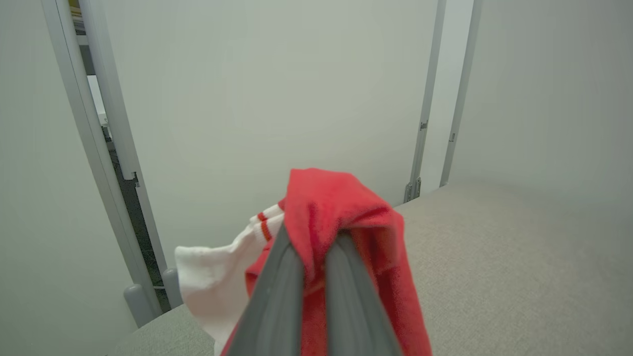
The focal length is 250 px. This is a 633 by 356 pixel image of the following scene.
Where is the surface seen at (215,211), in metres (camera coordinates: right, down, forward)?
(-0.254, 0.083, 0.618)

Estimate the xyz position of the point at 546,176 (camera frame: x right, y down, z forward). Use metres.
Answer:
(0.707, -0.004, 0.731)

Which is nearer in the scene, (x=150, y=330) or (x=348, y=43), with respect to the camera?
(x=150, y=330)

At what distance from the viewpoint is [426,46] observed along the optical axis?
0.887 meters

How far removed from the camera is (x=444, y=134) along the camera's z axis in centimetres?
99.2

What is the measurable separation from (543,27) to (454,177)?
0.554 meters

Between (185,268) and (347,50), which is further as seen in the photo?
(347,50)

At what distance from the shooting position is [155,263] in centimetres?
57.0

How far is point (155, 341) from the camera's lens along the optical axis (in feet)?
1.112

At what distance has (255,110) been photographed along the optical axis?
1.942 feet

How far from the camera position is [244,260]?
5.20 inches

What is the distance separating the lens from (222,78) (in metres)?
0.525

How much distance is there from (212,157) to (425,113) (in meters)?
0.844

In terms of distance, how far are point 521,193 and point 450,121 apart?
0.374 metres

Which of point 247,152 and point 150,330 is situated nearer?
point 150,330

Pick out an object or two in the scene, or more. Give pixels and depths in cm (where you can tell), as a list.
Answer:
- seat [501, 260]: 43.3 cm
- clothing [339, 205]

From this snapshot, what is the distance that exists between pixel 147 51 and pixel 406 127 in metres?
0.859

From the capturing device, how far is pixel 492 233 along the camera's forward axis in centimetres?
51.5
